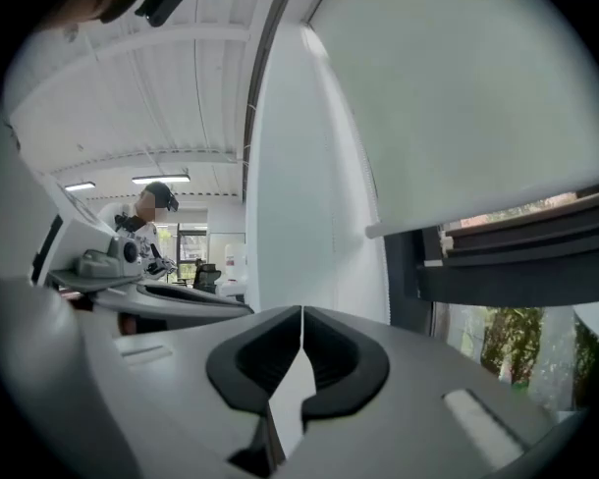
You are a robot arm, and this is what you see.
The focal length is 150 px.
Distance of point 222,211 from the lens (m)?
Roughly 3.571 meters
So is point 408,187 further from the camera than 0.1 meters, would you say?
Yes
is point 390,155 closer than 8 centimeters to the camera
No
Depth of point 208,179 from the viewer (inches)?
Roughly 112.2 inches
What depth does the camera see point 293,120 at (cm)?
Roughly 22.3 centimeters
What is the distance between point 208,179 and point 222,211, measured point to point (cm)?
Roughly 94.3 centimeters
